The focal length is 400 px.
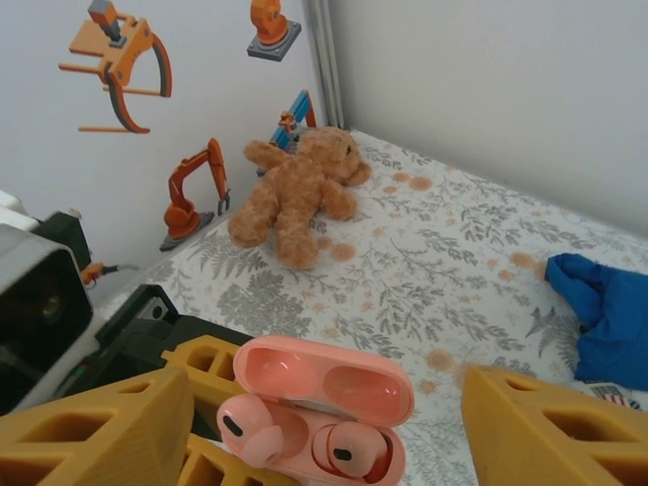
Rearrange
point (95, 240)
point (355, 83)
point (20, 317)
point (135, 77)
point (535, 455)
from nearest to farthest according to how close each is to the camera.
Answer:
point (535, 455), point (20, 317), point (135, 77), point (95, 240), point (355, 83)

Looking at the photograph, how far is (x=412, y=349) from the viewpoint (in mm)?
497

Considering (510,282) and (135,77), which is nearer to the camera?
(510,282)

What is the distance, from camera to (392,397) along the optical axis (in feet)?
0.412

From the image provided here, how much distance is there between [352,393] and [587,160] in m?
0.612

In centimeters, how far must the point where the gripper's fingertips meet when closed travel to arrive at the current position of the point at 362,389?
4.0

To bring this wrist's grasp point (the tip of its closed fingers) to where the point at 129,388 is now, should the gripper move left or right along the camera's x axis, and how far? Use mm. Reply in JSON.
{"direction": "left", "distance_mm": 40}

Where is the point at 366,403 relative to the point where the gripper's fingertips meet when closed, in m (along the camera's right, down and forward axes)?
(0.013, 0.018, 0.035)

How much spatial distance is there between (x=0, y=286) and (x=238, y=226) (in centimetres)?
47.5

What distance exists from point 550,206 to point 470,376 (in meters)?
0.629

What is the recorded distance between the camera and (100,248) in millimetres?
672

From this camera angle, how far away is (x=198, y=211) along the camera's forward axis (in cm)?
78.0

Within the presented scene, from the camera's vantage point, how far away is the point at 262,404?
12.9 centimetres

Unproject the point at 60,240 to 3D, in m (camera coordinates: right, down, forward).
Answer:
(-0.087, -0.001, 0.130)

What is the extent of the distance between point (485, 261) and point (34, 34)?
66.0 centimetres

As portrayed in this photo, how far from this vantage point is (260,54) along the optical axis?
0.718 meters

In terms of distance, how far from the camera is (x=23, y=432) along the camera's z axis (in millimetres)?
64

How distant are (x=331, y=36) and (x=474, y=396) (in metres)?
0.822

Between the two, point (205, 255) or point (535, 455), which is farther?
point (205, 255)

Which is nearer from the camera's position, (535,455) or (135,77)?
(535,455)

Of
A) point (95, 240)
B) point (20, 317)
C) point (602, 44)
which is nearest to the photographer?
point (20, 317)

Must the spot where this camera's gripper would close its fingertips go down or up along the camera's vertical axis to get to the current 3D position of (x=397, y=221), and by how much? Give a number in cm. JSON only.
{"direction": "up", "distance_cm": 6.8}

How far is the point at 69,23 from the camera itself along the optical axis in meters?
0.508

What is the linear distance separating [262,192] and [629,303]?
1.629 ft

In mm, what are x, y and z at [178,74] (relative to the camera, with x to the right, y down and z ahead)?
(-234, -268, 633)

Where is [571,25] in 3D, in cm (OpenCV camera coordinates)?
(31.1, -27.3, 49.8)

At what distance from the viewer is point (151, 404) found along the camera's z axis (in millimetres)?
74
